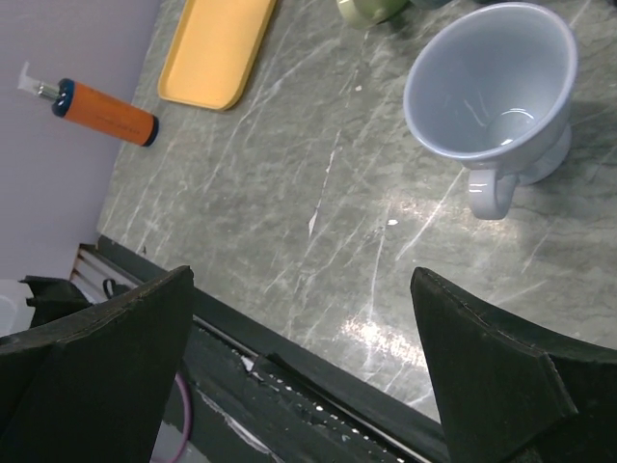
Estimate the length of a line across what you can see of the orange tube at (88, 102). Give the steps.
Actual span ≈ 5.4 cm
Edge pixels: (80, 124), (94, 89)
Span in the image = √((94 − 80)² + (124 − 89)²) = 38 px
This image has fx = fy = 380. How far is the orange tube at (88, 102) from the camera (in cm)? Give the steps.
Depth = focal length × actual span ÷ span in the image = 380 × 5.4 ÷ 38 = 54.0 cm
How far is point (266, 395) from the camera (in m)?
0.370
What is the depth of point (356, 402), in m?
0.315
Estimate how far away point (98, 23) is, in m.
0.664
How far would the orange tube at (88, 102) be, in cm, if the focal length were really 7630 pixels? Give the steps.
Depth = focal length × actual span ÷ span in the image = 7630 × 5.4 ÷ 38 = 1084.3 cm
